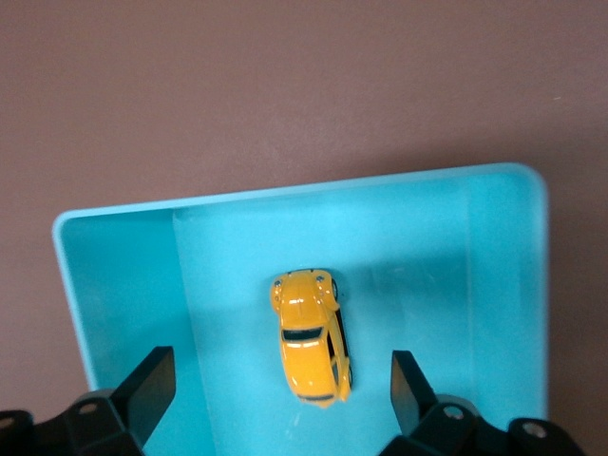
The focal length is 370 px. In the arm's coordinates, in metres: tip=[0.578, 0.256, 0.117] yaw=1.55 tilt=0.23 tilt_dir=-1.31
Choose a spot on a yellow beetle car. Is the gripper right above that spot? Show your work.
Yellow beetle car: pixel (311, 334)
Spot straight below the gripper: (323, 299)
Offset right in the picture ≈ -0.007 m
Offset up in the picture ≈ -0.022 m
Picture right, in the arm's axes = (cos(yaw), sin(yaw)) = (cos(1.55), sin(1.55)) = (0.021, 1.000)
Picture up, in the arm's axes = (-sin(yaw), cos(yaw)) = (-1.000, 0.021)
Move = offset right · picture right + offset up · picture up = -0.007 · (0.021, 1.000) + (-0.022) · (-1.000, 0.021) = (0.022, -0.007) m
New position = tip + move = (0.578, 0.256) + (0.022, -0.007) = (0.600, 0.249) m
Length of the move = √(0.022² + (-0.007)²) = 0.023 m
Lined up (within 0.02 m)? 0.023 ≥ 0.02, so no
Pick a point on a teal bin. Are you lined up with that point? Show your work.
Teal bin: pixel (123, 285)
Spot straight below the gripper: (323, 299)
Offset right in the picture ≈ -0.124 m
Offset up in the picture ≈ 0.018 m
Picture right, in the arm's axes = (cos(yaw), sin(yaw)) = (cos(1.55), sin(1.55)) = (0.021, 1.000)
Picture up, in the arm's axes = (-sin(yaw), cos(yaw)) = (-1.000, 0.021)
Move = offset right · picture right + offset up · picture up = -0.124 · (0.021, 1.000) + 0.018 · (-1.000, 0.021) = (-0.021, -0.124) m
New position = tip + move = (0.578, 0.256) + (-0.021, -0.124) = (0.557, 0.132) m
Length of the move = √((-0.021)² + (-0.124)²) = 0.126 m
Lined up (within 0.02 m)? 0.126 ≥ 0.02, so no
